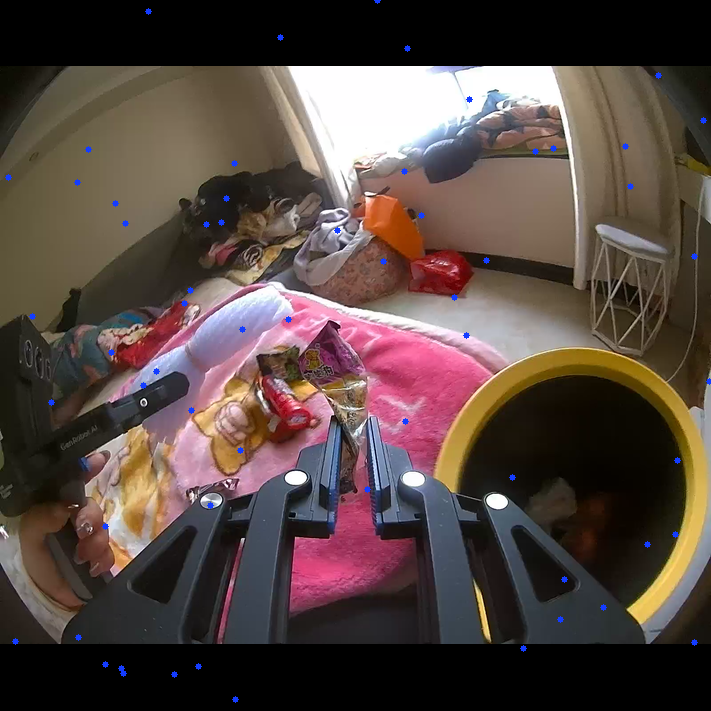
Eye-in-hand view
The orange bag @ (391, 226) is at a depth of 4.4ft.
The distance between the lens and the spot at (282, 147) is 5.9ft.
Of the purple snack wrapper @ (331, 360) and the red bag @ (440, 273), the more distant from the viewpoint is the red bag.
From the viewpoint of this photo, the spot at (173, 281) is 5.8ft away.
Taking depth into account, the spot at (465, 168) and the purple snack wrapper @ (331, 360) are 4.6ft apart.
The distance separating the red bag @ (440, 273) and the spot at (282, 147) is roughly 6.0ft.
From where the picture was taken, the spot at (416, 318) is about 4.2ft away.
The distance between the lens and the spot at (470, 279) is 4.6ft.
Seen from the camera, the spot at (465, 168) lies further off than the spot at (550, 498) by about 2.6ft.
